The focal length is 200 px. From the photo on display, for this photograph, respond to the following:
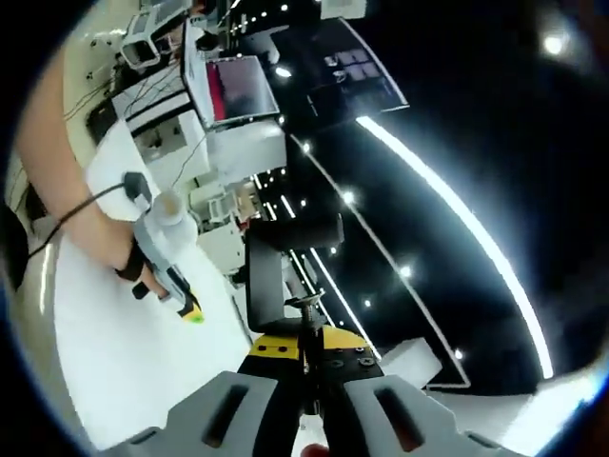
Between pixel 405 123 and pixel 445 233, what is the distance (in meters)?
1.48

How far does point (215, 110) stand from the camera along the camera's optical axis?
0.50m

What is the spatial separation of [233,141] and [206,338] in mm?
4429

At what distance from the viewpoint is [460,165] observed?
1.67m

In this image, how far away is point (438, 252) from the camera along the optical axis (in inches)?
93.67

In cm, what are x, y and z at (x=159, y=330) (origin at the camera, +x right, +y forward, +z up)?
(-24.9, 21.8, -16.2)

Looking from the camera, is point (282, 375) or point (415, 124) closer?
point (282, 375)

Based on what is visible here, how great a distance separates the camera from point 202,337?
36.5 centimetres

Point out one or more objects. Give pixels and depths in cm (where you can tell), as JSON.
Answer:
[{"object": "black clamp fixture", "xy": [276, 261], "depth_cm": 11.5}, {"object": "desk", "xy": [114, 343]}]

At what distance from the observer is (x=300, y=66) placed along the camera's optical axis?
0.58 m

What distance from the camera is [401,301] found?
3.40 meters

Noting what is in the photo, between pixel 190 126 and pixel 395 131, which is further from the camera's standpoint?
pixel 395 131

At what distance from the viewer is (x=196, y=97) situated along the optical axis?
366mm

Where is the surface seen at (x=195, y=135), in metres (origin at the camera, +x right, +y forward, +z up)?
(-1.118, 1.488, 0.878)

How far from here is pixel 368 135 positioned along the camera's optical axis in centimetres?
281.4

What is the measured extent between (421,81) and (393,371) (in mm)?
3883

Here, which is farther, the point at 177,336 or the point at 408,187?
the point at 408,187

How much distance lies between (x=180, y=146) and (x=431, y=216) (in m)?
3.02
